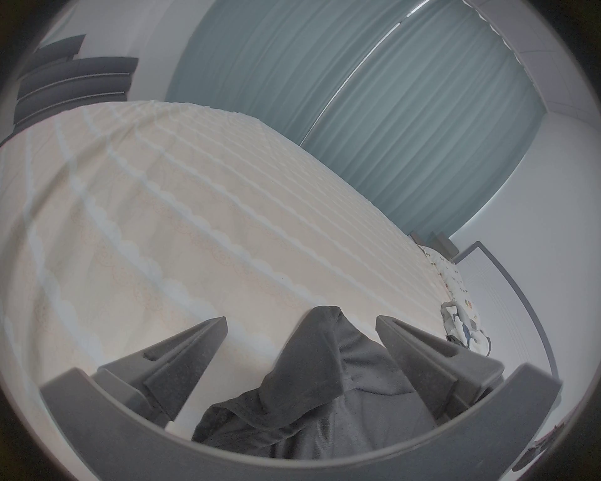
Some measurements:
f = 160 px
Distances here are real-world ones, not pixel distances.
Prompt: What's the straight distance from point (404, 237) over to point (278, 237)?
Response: Straight line: 104.6 centimeters.

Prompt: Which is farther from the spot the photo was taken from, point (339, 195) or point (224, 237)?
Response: Point (339, 195) is farther.

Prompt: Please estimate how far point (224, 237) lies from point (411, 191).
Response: It comes to 153.5 centimeters.

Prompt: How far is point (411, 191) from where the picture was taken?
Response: I'd estimate 120.8 centimeters.

